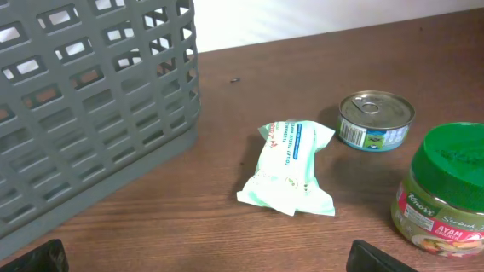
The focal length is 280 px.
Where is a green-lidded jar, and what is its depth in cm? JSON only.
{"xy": [437, 207], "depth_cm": 18.5}
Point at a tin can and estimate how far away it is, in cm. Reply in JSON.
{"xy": [377, 112], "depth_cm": 30.8}
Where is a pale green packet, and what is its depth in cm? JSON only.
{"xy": [282, 188], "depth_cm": 24.6}
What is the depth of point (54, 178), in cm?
26.2
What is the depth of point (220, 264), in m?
0.24
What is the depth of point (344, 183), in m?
0.28
